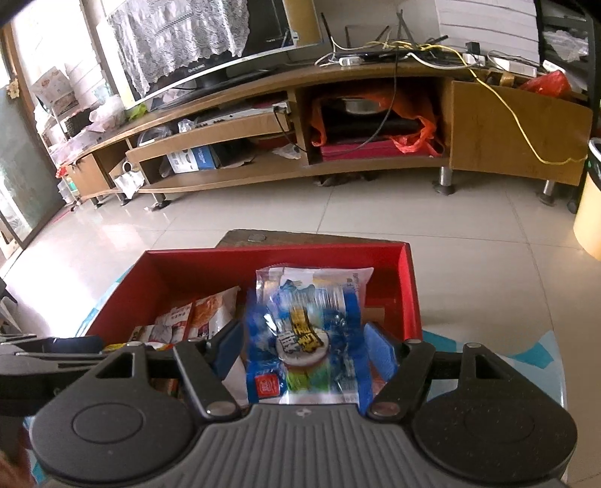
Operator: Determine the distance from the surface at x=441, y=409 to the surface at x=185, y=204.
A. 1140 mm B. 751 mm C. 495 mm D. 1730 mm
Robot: A
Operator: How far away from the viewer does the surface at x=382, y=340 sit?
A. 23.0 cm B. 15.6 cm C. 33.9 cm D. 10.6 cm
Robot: D
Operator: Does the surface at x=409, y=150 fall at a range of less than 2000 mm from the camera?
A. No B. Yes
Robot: B
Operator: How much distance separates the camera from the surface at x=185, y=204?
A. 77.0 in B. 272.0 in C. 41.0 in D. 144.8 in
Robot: C
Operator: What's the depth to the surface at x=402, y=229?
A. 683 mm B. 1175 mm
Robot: A
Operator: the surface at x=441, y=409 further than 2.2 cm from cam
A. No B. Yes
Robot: B
